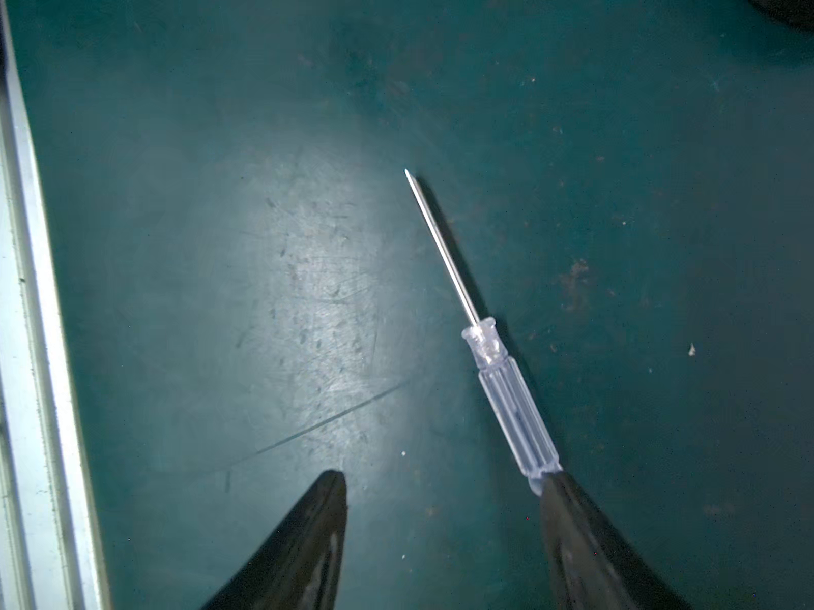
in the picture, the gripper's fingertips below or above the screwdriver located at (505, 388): below
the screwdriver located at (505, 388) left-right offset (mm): 32 to the right
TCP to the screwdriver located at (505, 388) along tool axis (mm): 67
